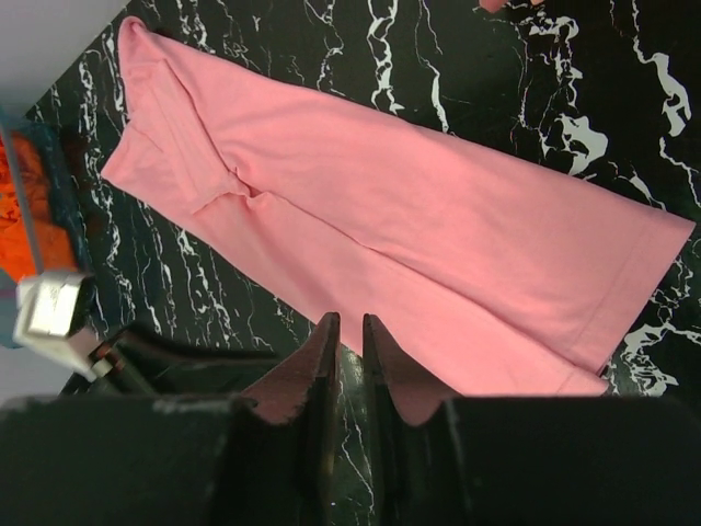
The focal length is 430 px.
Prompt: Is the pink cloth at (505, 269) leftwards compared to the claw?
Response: No

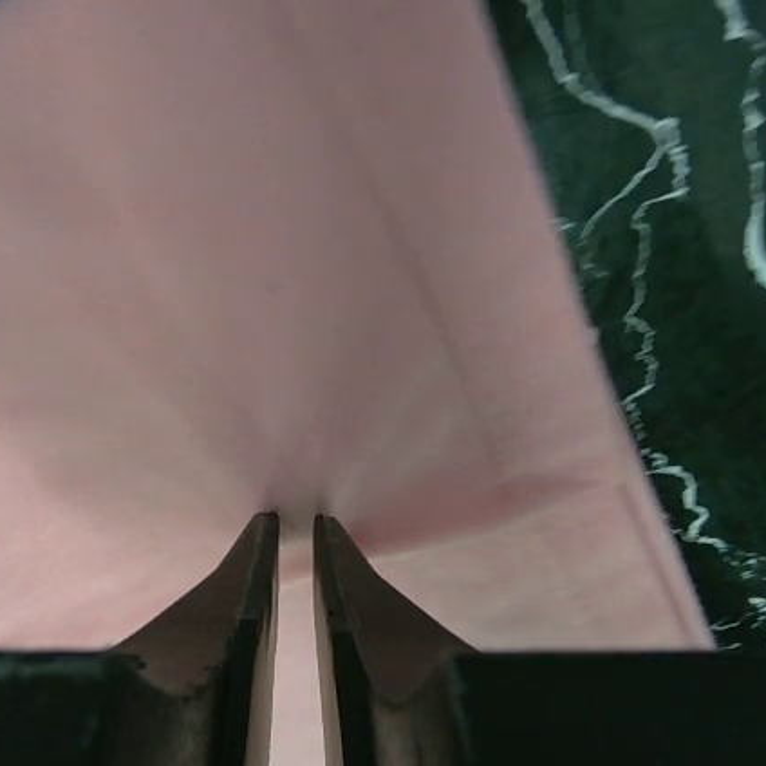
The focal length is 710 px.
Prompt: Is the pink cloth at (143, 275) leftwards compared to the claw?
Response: Yes

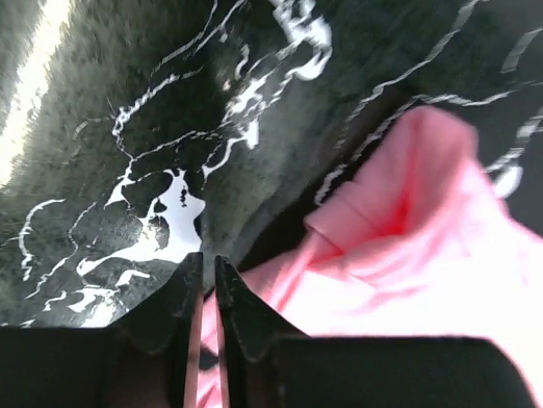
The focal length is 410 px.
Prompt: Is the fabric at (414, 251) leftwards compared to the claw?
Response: No

